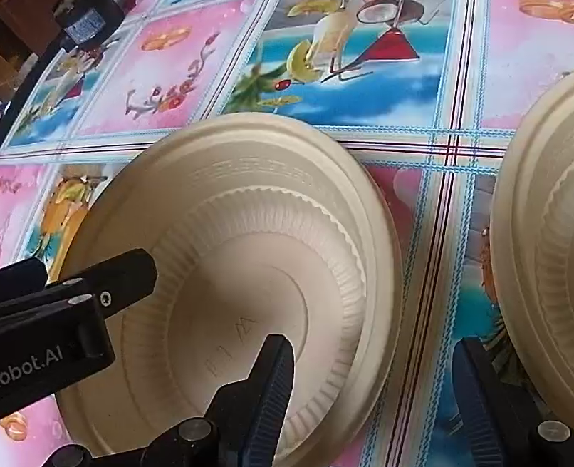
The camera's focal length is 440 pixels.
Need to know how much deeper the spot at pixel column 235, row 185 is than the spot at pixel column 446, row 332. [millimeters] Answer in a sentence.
The depth of the spot at pixel column 235, row 185 exceeds that of the spot at pixel column 446, row 332 by 39 mm.
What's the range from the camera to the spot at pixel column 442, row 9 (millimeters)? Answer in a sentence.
The scene depth at the spot at pixel column 442, row 9 is 220 mm.
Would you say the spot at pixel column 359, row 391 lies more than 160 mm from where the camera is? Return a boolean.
false
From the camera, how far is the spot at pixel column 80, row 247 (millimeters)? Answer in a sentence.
The picture puts the spot at pixel column 80, row 247 at a depth of 174 mm.
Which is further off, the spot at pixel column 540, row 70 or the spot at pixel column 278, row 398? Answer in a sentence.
Between the spot at pixel column 540, row 70 and the spot at pixel column 278, row 398, the one lying at greater depth is the spot at pixel column 540, row 70.
